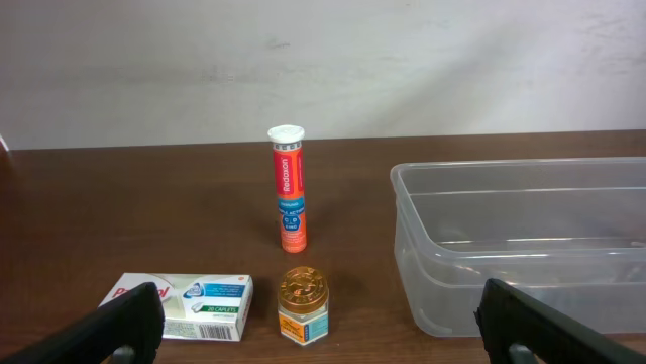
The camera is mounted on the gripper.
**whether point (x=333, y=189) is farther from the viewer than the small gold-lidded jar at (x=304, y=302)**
yes

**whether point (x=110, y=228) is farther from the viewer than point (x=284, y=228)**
yes

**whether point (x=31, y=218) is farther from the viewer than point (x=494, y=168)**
yes

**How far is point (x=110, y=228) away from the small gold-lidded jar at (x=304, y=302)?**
About 29.5 centimeters, straight-line.

